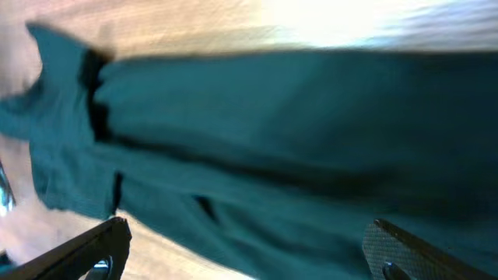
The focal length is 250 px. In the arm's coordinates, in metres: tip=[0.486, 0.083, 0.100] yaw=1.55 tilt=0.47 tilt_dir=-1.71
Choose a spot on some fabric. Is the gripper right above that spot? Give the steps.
Fabric: pixel (296, 117)
Spot straight below the gripper: (310, 143)
Error right in the picture ≈ -0.012 m
Error up in the picture ≈ 0.017 m
Picture right, in the arm's axes = (cos(yaw), sin(yaw)) = (cos(1.55), sin(1.55)) = (0.021, 1.000)
Picture up, in the arm's axes = (-sin(yaw), cos(yaw)) = (-1.000, 0.021)
Move = error right · picture right + error up · picture up = -0.012 · (0.021, 1.000) + 0.017 · (-1.000, 0.021) = (-0.017, -0.012) m
Goal = tip + move = (0.486, 0.083) + (-0.017, -0.012) = (0.469, 0.071) m
Length of the move = √((-0.017)² + (-0.012)²) = 0.021 m
Lined up (within 0.02 m)? 0.021 ≥ 0.02, so no
